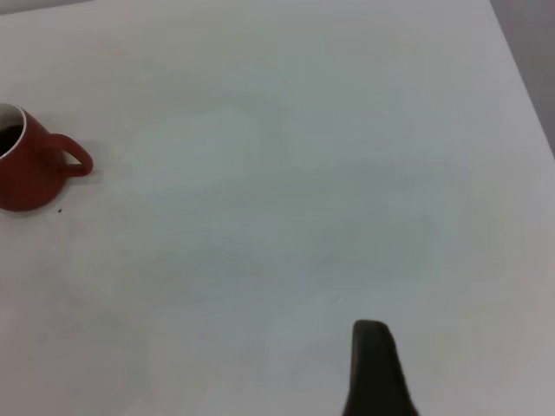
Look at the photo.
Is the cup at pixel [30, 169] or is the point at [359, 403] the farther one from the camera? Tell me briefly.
That's the cup at pixel [30, 169].
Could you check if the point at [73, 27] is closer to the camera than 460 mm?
no
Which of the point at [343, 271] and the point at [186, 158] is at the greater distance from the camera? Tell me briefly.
The point at [186, 158] is further away.
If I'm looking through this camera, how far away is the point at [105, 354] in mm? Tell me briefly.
Maybe 479 mm.
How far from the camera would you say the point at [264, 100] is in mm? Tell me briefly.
602 mm, roughly.
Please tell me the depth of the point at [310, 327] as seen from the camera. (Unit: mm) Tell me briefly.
The camera is 474 mm from the point at [310, 327].
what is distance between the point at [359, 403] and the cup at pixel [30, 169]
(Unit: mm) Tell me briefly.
Roughly 495 mm in a straight line.
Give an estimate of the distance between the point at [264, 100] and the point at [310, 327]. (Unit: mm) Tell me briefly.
The distance is about 268 mm.
